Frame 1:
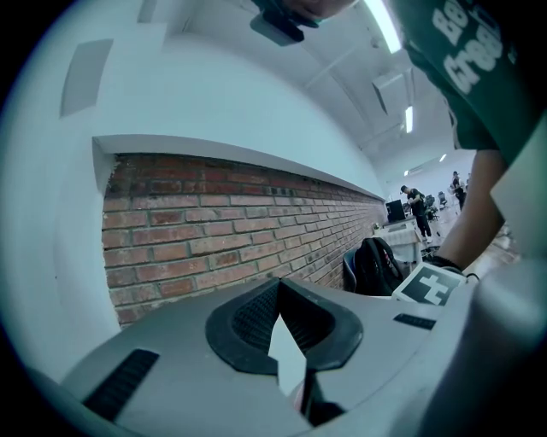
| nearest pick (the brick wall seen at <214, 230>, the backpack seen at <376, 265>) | brick wall |
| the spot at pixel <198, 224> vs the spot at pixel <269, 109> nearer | spot at pixel <198, 224> |
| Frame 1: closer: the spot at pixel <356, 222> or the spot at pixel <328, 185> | spot at pixel <328, 185> |
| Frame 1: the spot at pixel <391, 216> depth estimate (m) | 2.311 |
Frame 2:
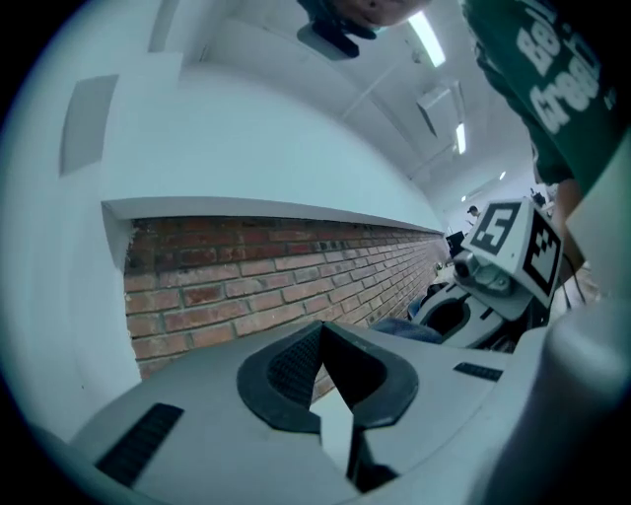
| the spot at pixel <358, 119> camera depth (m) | 1.775 |
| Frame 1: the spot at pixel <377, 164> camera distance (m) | 3.308 |
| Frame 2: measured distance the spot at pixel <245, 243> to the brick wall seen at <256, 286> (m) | 0.159 |
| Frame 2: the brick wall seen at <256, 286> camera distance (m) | 0.460 |
